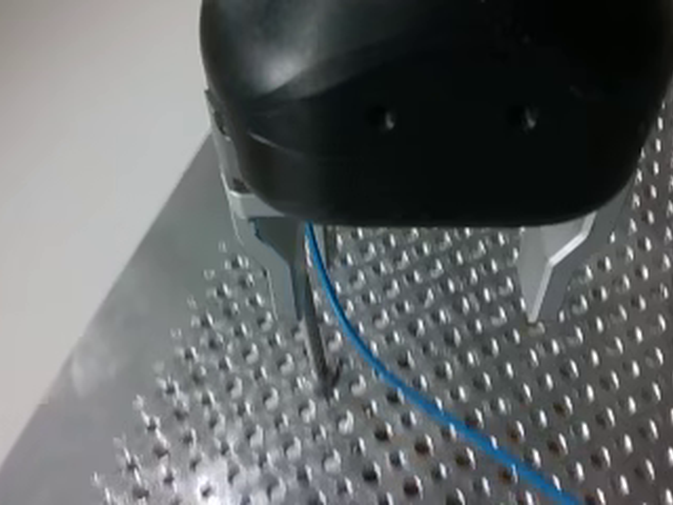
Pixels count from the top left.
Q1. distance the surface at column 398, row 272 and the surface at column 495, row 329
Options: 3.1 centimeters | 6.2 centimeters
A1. 6.2 centimeters

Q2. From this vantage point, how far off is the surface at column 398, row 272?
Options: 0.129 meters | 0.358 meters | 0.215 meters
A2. 0.358 meters

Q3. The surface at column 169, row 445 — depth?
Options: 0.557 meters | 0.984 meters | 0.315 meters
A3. 0.315 meters

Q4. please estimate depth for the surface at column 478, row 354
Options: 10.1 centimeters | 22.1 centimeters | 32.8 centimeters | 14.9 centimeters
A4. 32.8 centimeters

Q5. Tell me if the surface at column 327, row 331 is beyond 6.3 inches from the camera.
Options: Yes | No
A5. Yes

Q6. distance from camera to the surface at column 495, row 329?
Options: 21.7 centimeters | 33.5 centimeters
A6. 33.5 centimeters

